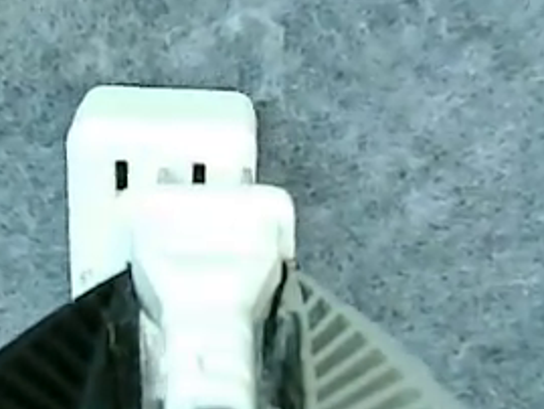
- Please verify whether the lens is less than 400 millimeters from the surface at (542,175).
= yes
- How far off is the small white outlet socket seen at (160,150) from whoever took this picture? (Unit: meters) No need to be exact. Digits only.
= 0.14
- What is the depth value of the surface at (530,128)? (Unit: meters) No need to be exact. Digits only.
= 0.16
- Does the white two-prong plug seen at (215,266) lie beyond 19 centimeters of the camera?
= no
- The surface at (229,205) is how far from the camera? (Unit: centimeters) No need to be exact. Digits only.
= 13
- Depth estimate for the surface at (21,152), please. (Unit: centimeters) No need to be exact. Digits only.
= 16
